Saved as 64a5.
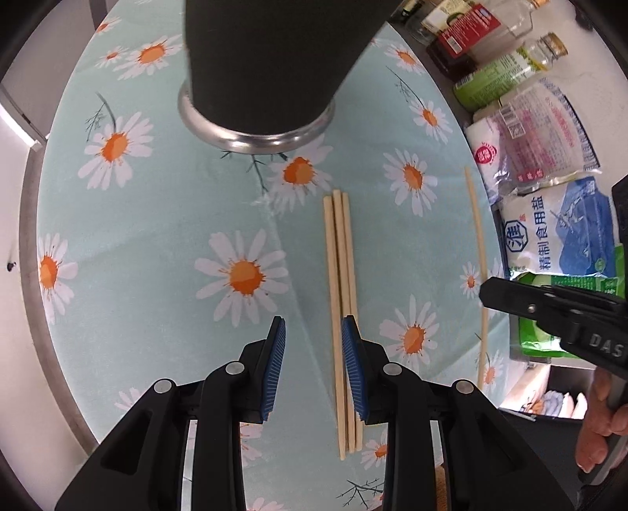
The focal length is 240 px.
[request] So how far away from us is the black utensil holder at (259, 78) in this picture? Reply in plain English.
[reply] Around 8.8 cm.
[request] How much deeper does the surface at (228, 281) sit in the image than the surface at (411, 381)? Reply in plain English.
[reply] Roughly 6.3 cm farther from the camera.
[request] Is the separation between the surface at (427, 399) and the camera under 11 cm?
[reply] yes
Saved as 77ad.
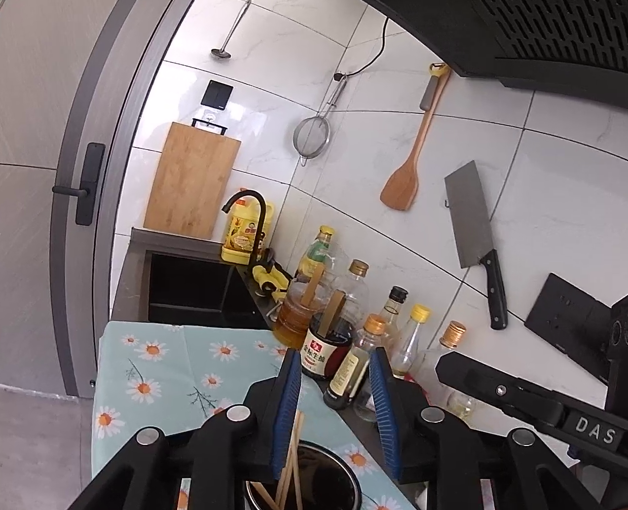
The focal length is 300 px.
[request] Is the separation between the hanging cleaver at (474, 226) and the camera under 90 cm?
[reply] yes
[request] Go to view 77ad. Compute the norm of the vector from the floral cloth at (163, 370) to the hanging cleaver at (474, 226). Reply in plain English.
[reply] Close to 59.6 cm.
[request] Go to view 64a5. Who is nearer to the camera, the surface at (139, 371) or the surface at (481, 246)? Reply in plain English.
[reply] The nearer one is the surface at (139, 371).
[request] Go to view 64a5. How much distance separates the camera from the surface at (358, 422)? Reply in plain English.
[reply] I'd say 14.9 cm.
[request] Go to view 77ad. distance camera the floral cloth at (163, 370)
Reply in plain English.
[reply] About 47.1 cm from the camera.
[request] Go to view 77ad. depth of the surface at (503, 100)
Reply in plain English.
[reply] 44.0 cm or so.
